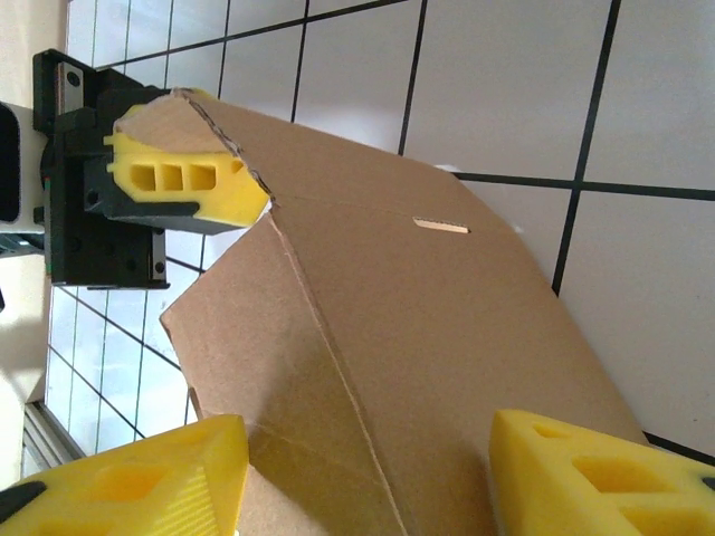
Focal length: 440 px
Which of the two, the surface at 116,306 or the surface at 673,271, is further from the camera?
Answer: When the surface at 116,306 and the surface at 673,271 are compared by camera distance, the farther is the surface at 116,306.
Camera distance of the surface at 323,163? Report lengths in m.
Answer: In camera coordinates, the surface at 323,163 has a depth of 0.130m.
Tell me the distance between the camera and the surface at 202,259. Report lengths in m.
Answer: The camera sees the surface at 202,259 at a depth of 0.395m.
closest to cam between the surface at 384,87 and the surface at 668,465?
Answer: Between the surface at 668,465 and the surface at 384,87, the nearer to the camera turns out to be the surface at 668,465.
